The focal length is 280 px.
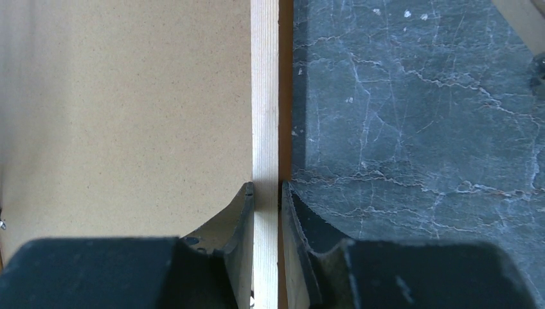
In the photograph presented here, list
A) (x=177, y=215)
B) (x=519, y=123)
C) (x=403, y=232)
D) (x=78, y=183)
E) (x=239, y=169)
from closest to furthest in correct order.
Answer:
(x=519, y=123), (x=403, y=232), (x=239, y=169), (x=177, y=215), (x=78, y=183)

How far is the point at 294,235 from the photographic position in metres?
0.08

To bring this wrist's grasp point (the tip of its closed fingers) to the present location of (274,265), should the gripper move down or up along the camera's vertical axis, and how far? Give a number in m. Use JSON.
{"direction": "down", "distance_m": 0.040}

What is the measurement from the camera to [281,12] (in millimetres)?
137

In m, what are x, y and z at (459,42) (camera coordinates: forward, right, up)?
(0.119, 0.082, 0.049)

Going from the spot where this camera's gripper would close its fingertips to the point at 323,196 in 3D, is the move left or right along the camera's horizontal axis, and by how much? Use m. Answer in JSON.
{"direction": "right", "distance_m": 0.030}

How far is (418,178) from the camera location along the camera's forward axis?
5.25 inches

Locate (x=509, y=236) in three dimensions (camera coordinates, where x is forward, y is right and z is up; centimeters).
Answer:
(12.2, 10.6, -3.6)

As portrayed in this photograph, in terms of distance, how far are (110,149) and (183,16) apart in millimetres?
105

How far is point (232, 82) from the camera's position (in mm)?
158

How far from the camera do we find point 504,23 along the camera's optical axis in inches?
4.41

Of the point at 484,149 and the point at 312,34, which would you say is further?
the point at 312,34

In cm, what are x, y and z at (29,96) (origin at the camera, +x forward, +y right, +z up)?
(22.1, -19.4, 4.8)

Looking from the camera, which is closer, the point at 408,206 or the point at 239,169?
the point at 408,206

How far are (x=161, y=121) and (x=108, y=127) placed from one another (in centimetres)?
4.7

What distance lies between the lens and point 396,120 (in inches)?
5.25

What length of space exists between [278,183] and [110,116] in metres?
0.13

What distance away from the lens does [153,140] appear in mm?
183

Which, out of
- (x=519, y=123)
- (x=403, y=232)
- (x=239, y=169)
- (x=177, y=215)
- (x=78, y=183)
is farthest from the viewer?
(x=78, y=183)

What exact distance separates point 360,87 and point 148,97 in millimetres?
131

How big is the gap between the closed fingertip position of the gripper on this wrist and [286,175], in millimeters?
11

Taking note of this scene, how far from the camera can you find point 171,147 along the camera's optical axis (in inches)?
7.02

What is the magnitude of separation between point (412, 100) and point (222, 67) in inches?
4.00

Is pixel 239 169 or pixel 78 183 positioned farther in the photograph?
pixel 78 183

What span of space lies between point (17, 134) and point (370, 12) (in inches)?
11.24

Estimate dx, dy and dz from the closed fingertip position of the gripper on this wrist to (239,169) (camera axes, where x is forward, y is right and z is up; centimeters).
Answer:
(1.4, -1.7, 0.9)

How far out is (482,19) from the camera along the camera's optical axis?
115mm
